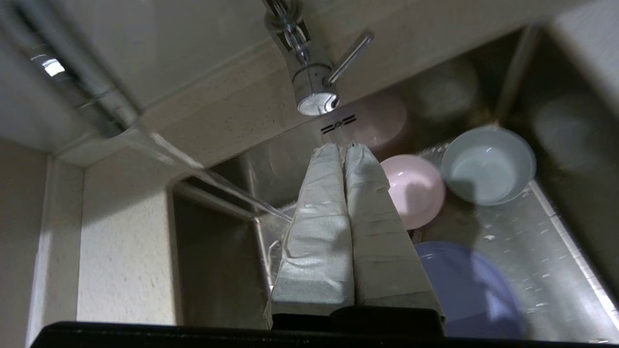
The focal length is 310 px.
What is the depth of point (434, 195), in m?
0.500
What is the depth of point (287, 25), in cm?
30.9
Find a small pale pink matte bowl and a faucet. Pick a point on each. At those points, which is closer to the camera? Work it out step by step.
Small pale pink matte bowl: at (413, 175), depth ≈ 52.6 cm
Faucet: at (315, 74), depth ≈ 32.4 cm
Compare the depths: 32.4 < 52.6
Answer: faucet
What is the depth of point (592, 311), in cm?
40.0
